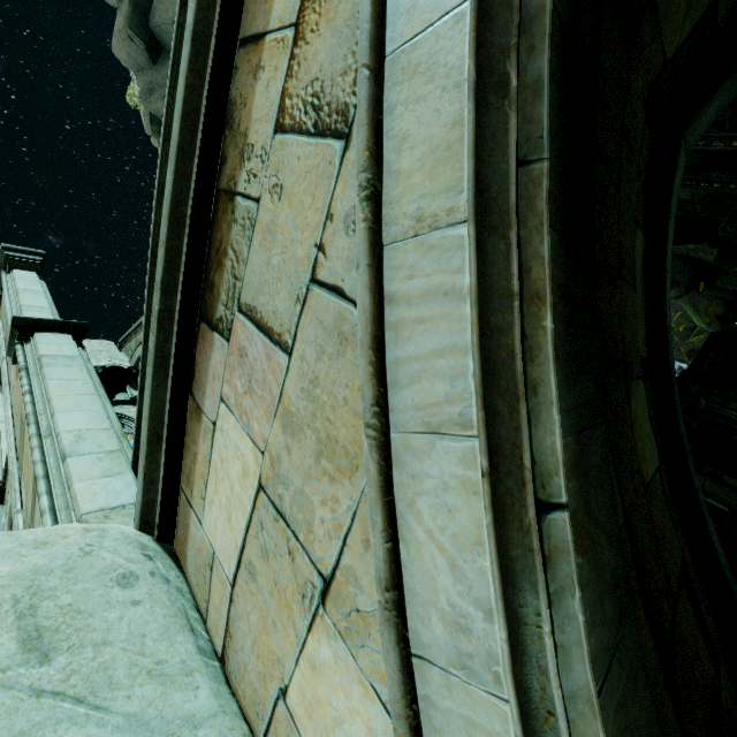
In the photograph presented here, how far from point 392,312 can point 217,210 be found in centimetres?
173

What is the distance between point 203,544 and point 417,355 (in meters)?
2.12

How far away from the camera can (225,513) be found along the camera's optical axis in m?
2.17

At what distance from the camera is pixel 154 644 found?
6.49 ft

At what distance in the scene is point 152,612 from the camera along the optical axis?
212 centimetres

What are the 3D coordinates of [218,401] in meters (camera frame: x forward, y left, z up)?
(2.25, 0.92, -0.20)

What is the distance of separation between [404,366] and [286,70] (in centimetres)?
167

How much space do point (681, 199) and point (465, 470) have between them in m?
19.8

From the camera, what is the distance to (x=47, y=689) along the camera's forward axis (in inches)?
63.0

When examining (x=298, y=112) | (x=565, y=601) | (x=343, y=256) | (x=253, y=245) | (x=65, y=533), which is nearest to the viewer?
(x=565, y=601)

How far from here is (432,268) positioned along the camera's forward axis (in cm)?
106

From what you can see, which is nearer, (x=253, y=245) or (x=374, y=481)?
(x=374, y=481)

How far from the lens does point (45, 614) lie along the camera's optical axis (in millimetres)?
1836

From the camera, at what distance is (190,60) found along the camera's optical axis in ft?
7.04

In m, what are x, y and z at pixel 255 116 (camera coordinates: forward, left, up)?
(1.99, 0.61, 1.36)

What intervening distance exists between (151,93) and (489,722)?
2078 cm

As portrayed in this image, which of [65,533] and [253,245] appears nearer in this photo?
[253,245]

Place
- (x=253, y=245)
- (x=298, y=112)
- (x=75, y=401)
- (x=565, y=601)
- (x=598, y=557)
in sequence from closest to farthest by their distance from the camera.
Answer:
(x=565, y=601)
(x=598, y=557)
(x=298, y=112)
(x=253, y=245)
(x=75, y=401)

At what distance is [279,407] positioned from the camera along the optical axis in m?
1.80

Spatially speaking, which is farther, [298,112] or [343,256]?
[298,112]

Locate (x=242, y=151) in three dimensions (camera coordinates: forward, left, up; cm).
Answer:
(208, 71, 123)

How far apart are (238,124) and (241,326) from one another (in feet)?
3.82

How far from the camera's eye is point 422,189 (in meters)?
1.08
